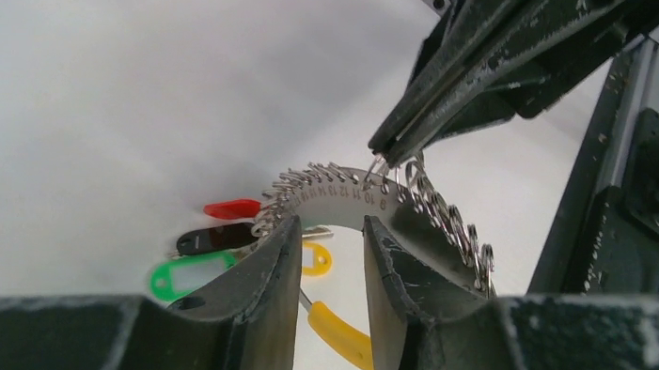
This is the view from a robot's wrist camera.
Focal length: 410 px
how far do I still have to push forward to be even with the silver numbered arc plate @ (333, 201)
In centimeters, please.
2.1 cm or so.
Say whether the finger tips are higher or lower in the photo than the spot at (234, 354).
The finger tips are higher in the photo.
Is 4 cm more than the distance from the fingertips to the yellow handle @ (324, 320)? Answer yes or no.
No
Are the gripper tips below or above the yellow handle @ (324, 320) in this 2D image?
The gripper tips appear above the yellow handle @ (324, 320) in the 2D image.
